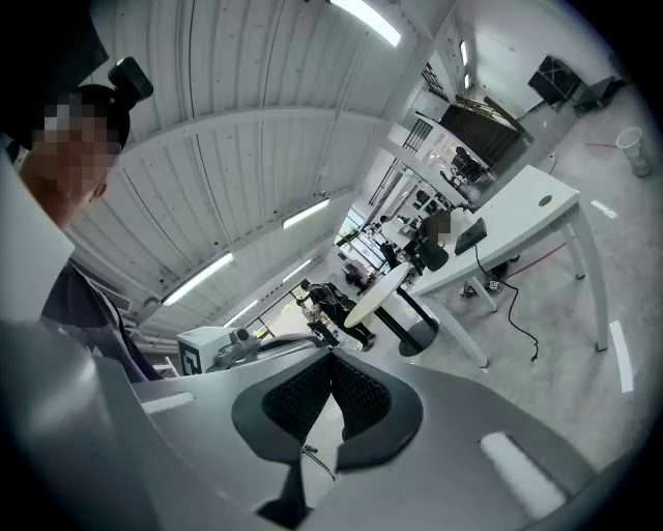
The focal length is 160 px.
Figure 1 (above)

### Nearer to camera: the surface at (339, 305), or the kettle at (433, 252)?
Looks like the kettle at (433, 252).

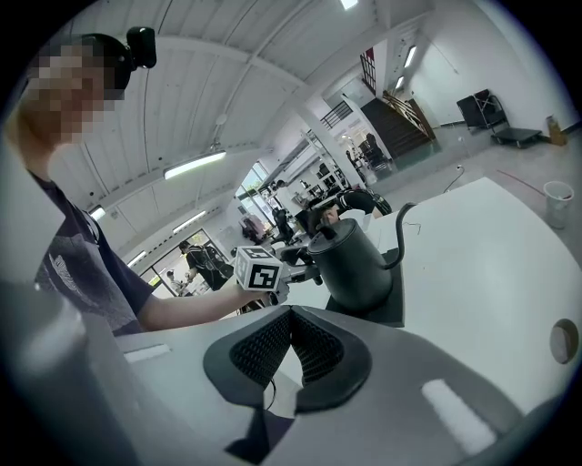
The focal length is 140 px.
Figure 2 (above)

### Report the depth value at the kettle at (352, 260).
Its depth is about 0.21 meters.

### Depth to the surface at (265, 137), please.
It's roughly 3.02 meters from the lens.

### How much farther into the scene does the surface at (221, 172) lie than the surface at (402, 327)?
Estimated 3.10 meters.

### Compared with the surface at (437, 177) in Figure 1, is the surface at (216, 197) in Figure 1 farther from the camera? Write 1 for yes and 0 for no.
0

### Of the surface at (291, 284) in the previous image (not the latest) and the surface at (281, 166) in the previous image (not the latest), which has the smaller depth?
I'd say the surface at (281, 166) in the previous image (not the latest).

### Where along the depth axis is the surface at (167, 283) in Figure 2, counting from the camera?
I'd estimate 3.77 meters.

